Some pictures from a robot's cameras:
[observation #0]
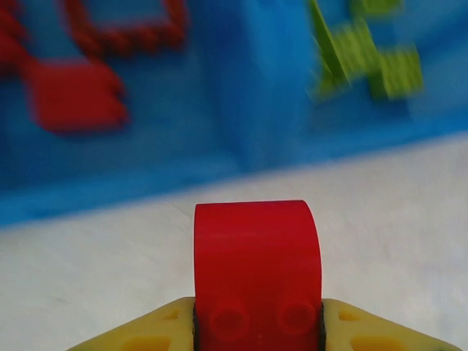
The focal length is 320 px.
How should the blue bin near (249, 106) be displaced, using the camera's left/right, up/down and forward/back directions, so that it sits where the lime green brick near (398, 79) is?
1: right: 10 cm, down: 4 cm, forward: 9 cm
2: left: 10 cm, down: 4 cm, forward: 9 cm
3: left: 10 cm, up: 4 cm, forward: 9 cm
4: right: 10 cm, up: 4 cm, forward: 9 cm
4
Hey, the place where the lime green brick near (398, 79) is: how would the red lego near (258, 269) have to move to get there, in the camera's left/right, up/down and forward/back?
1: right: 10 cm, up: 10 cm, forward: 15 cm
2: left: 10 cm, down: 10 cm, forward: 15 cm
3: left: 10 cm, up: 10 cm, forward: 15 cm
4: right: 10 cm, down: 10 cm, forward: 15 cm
1
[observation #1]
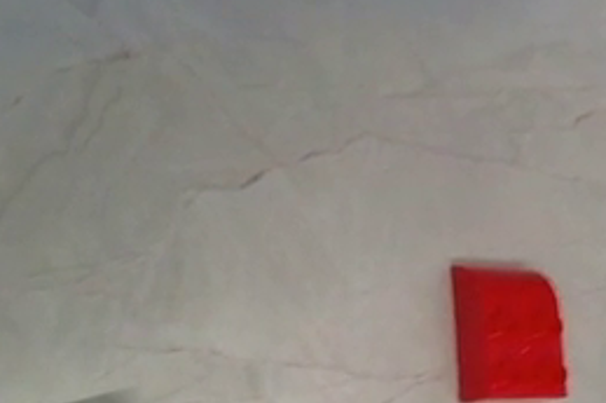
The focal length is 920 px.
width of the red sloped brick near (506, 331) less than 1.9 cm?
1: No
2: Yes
1
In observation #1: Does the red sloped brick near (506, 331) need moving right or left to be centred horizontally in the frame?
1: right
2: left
2
